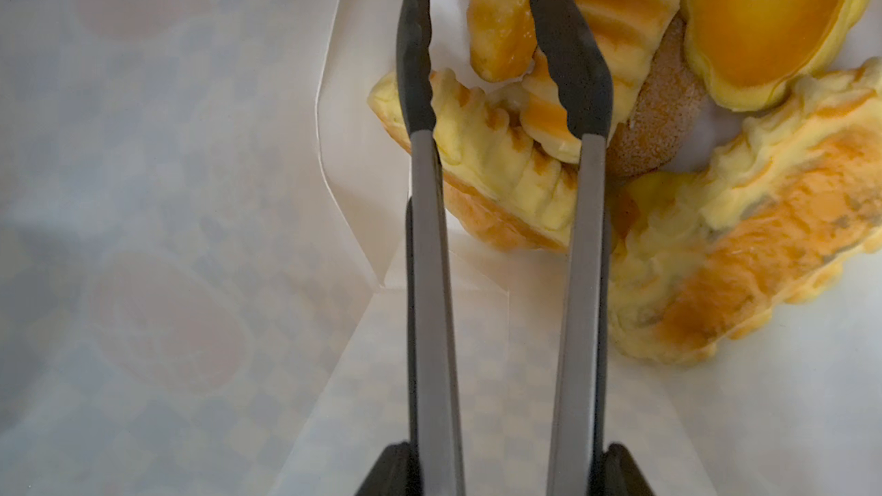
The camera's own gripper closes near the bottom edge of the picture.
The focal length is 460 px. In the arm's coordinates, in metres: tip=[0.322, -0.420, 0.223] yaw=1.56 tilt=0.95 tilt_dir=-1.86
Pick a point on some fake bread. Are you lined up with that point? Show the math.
Fake bread: at (784, 214)
Where the gripper would land if lowered straight down: (760, 316)
Error right in the image ≈ 0.004 m
Error up in the image ≈ 0.036 m
Image right, in the arm's axes = (cos(yaw), sin(yaw)) = (cos(1.56), sin(1.56)) = (0.011, 1.000)
Image up, in the arm's axes = (-sin(yaw), cos(yaw)) = (-1.000, 0.011)
Move = error right × image right + error up × image up = 0.004 × (0.011, 1.000) + 0.036 × (-1.000, 0.011) = (-0.036, 0.004) m
Target = tip + move = (0.322, -0.420) + (-0.036, 0.004) = (0.286, -0.416) m
Length of the move = √((-0.036)² + 0.004²) = 0.036 m
Lined up (within 0.02 m)? 0.036 ≥ 0.02, so no
